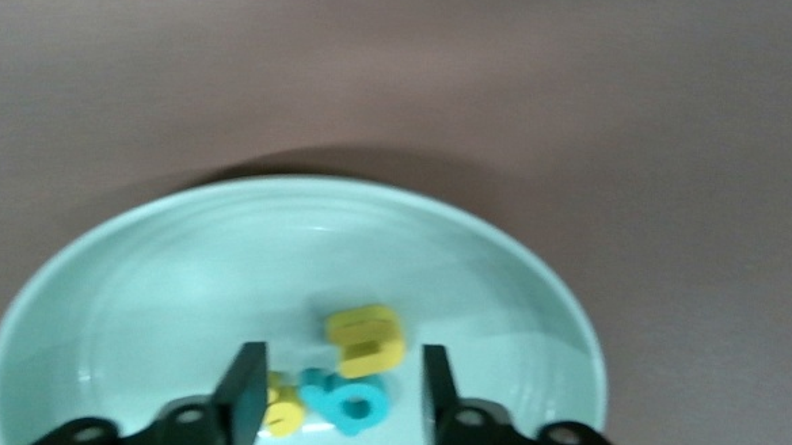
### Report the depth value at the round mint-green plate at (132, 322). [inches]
~6.8 inches.

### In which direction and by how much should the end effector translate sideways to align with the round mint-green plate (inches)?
Left: 2.8 inches.

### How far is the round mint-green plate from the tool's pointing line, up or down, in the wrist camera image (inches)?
Up: 0.5 inches.

